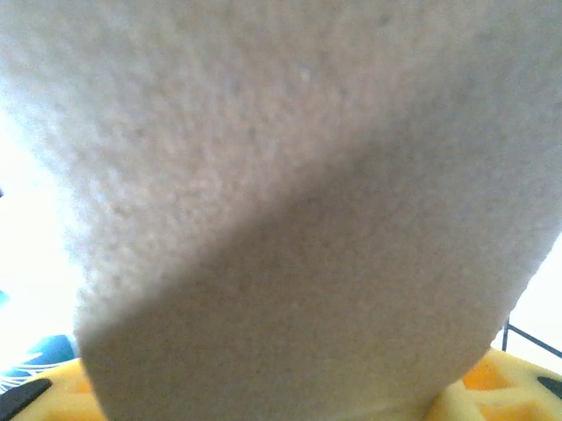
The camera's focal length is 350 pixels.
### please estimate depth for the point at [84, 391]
6.1cm

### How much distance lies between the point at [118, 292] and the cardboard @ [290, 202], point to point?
2.7cm

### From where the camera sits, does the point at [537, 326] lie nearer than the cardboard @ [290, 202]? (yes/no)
no

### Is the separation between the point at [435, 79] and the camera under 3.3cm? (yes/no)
no

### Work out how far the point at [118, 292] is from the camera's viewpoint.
4.8cm

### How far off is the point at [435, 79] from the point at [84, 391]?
7.5cm

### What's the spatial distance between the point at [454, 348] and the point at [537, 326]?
19.8cm

